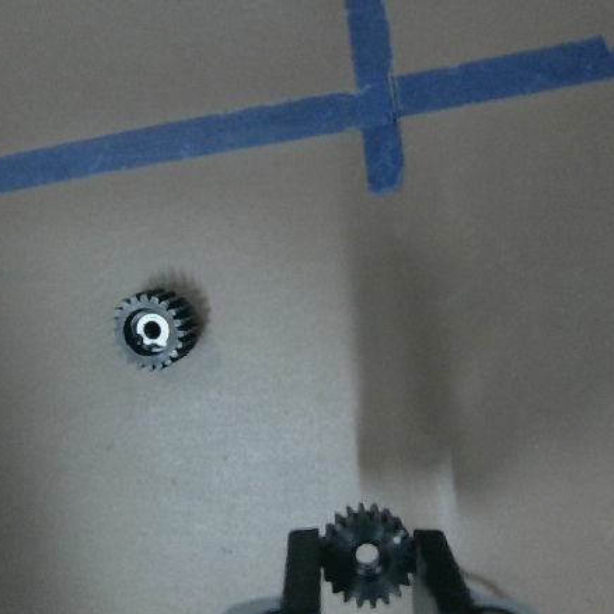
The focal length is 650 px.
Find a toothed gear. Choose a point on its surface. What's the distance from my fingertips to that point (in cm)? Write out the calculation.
Where the fingertips would meet: pixel (366, 571), depth ≈ 16.0 cm
Toothed gear: pixel (366, 546), depth ≈ 15.8 cm
Ahead = object depth − fingertip depth = 15.8 − 16.0 = -0.2 cm
Right of the fingertips ≈ 0.0 cm
Down from the fingertips ≈ -0.7 cm
Distance = √(ahead² + right² + down²) = √((-0.2)² + 0.0² + (-0.7)²) = 0.7 cm
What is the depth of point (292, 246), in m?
0.176
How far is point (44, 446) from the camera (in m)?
0.201
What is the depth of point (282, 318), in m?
0.181
